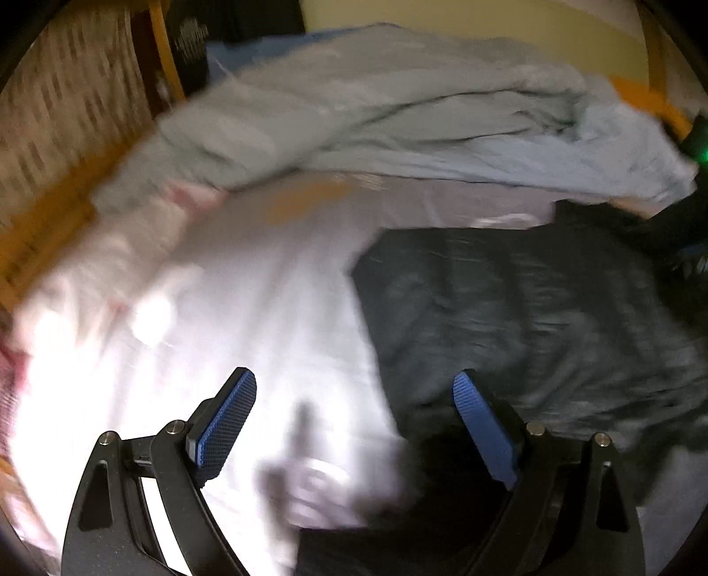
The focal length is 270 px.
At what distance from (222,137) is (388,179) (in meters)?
0.343

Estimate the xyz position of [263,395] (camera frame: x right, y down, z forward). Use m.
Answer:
(-0.060, 0.067, 0.172)

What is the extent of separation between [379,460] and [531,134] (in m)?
0.542

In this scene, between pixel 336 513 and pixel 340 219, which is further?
pixel 340 219

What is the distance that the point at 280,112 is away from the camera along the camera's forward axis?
0.407 metres

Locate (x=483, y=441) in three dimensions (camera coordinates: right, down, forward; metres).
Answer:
(0.045, 0.049, 0.075)

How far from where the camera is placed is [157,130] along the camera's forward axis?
0.457m

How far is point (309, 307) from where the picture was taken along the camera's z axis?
0.227 m

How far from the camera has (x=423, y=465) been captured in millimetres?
120

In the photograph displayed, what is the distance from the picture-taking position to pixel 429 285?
0.155m

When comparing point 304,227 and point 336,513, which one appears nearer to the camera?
point 336,513

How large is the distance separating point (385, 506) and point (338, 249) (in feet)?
0.774

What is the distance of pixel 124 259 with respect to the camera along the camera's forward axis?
0.996 ft

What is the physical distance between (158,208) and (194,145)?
0.616 feet

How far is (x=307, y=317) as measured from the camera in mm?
217

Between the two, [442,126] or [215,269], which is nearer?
[215,269]

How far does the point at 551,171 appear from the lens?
314 mm

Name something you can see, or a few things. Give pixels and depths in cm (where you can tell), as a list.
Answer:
- dark garment [531, 319]
- woven basket [67, 110]
- brightly lit white sheet [221, 319]: 23.4 cm
